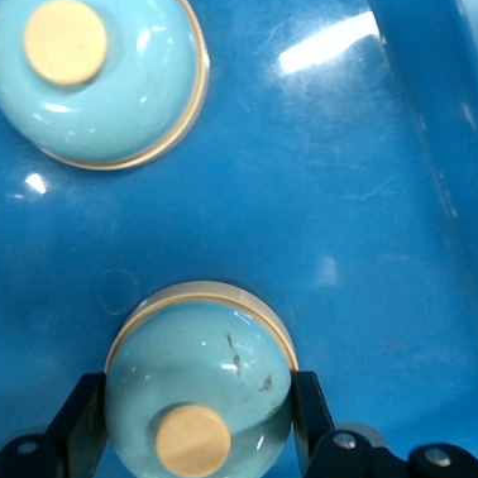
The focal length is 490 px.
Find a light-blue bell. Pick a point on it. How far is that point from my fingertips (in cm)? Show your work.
Where the fingertips would meet: at (198, 393), depth ≈ 16.4 cm
Light-blue bell: at (199, 407), depth ≈ 12.8 cm
Forward = object depth - fingertip depth = 12.8 - 16.4 = -3.6 cm
Right of the fingertips ≈ 0.3 cm
Down from the fingertips ≈ -0.9 cm
Straight-line distance = √(forward² + right² + down²) = √((-3.6)² + 0.3² + (-0.9)²) = 3.7 cm
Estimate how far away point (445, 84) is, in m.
0.142
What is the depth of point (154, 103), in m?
0.128
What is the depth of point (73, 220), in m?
0.166
